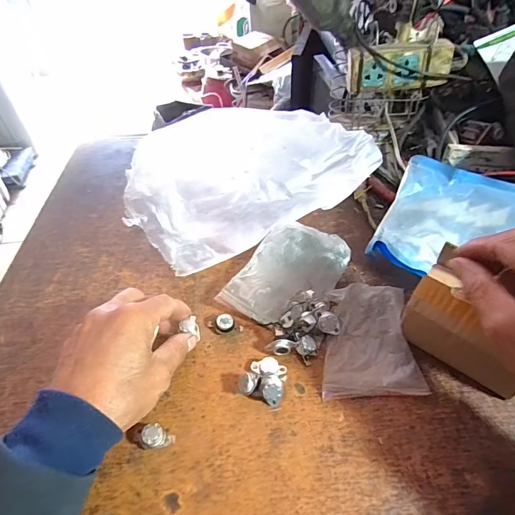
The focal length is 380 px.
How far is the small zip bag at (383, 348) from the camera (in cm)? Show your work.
Edges: (368, 284), (368, 396)
Actual span ≈ 10.4 cm
Span in pixels = 396 - 284 = 112 px
Distance = focal length × actual span / span in pixels = 380 × 10.4 / 112 = 35.3 cm
